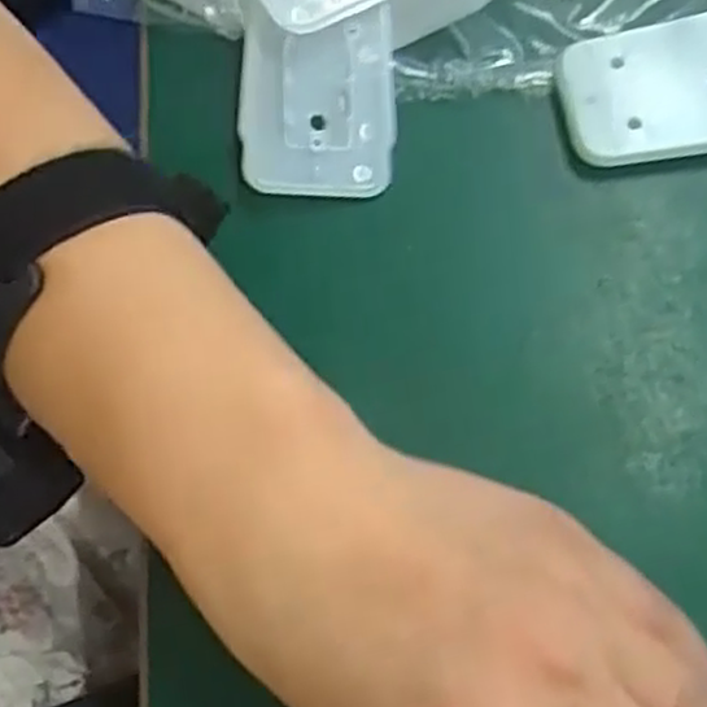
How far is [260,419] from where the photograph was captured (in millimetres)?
211

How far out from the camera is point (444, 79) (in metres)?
0.295

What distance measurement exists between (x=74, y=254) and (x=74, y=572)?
0.661ft

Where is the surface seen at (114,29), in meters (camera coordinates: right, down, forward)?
(-0.079, -0.108, 0.320)

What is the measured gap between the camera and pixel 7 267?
0.216 m

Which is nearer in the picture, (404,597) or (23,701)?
(404,597)

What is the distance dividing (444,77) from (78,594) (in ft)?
0.783

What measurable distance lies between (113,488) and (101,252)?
5.4 cm

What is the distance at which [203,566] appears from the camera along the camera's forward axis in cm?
20.3

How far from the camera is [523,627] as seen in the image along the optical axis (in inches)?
7.41

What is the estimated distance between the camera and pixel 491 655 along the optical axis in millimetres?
186

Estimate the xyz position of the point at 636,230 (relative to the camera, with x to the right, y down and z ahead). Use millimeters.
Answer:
(84, -36, 284)

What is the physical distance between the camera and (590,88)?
0.938 ft

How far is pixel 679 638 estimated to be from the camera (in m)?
0.216

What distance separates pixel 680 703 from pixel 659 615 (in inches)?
0.76

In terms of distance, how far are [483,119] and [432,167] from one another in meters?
0.022

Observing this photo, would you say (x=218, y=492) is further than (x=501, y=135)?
No

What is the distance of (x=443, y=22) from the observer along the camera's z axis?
29.3cm

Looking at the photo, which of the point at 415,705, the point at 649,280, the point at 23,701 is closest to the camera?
the point at 415,705

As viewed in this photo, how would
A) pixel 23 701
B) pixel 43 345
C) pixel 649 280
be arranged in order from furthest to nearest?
pixel 23 701 > pixel 649 280 > pixel 43 345

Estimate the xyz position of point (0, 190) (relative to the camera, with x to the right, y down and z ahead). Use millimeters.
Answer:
(-82, -38, 222)

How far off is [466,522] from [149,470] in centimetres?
6.9

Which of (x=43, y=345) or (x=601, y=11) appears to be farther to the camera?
(x=601, y=11)
